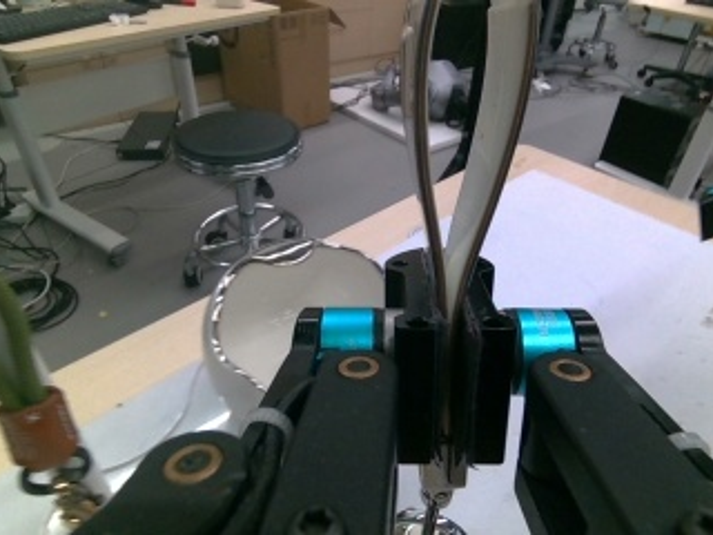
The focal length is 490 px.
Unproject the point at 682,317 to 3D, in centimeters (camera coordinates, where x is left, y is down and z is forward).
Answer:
(-32.0, 4.9, 45.1)

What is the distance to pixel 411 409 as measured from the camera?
8.2cm

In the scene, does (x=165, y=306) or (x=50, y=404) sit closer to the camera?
(x=50, y=404)

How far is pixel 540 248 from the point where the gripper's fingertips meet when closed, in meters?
0.47

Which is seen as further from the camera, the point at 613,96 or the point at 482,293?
the point at 613,96

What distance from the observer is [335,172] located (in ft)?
6.79

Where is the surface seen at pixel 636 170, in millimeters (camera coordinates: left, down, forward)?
(-1191, -413, 1976)

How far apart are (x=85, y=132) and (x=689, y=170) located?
2.58 m

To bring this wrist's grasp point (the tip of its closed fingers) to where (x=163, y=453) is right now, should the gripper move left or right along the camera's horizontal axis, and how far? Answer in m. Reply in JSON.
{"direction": "left", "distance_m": 0.039}

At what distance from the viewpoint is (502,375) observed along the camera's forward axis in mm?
78

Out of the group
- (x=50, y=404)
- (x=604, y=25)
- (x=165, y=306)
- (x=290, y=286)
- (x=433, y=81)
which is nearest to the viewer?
(x=50, y=404)

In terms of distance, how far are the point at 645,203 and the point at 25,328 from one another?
700mm

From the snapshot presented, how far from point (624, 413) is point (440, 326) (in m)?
0.03

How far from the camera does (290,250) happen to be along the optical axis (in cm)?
32.2

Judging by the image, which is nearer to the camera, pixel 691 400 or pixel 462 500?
pixel 462 500

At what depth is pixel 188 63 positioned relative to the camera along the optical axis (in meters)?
1.82

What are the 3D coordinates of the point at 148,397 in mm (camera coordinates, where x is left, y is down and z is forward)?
(152, 95, 363)

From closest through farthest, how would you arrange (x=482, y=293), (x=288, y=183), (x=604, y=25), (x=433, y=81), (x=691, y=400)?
(x=482, y=293)
(x=691, y=400)
(x=288, y=183)
(x=433, y=81)
(x=604, y=25)

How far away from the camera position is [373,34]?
2938mm

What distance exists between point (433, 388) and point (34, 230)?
6.199 ft

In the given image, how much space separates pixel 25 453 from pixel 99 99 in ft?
5.98

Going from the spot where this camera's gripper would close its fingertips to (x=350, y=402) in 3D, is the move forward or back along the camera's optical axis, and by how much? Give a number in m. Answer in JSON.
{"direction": "back", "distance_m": 0.050}

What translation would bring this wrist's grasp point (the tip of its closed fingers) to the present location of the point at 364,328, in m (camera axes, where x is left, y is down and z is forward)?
(0.016, 0.003, -0.028)

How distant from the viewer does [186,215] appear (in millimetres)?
1758

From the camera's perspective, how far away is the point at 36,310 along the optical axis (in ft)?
4.42

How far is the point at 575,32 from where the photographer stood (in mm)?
3918
